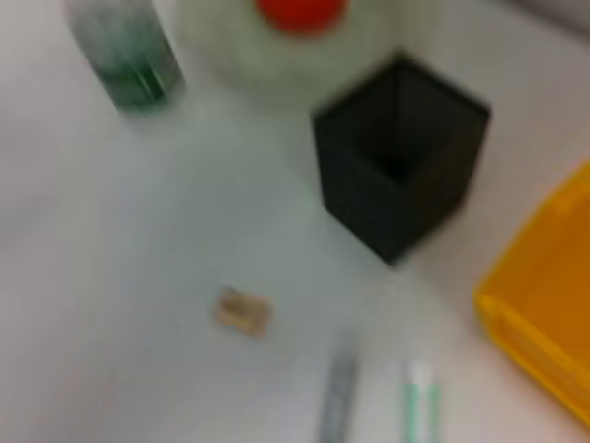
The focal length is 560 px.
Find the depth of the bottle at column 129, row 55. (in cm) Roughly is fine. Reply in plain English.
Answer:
Along the camera's viewing axis, the bottle at column 129, row 55 is 43 cm out.
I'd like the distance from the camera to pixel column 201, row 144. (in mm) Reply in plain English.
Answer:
In camera coordinates, pixel column 201, row 144 has a depth of 469 mm.
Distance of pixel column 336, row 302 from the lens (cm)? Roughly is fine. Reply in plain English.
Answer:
Along the camera's viewing axis, pixel column 336, row 302 is 37 cm out.
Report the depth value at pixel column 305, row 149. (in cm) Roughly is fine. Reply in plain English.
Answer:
Pixel column 305, row 149 is at a depth of 45 cm.
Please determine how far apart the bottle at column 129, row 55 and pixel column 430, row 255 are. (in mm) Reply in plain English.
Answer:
The bottle at column 129, row 55 and pixel column 430, row 255 sit about 271 mm from each other.
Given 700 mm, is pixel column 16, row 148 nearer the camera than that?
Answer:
Yes
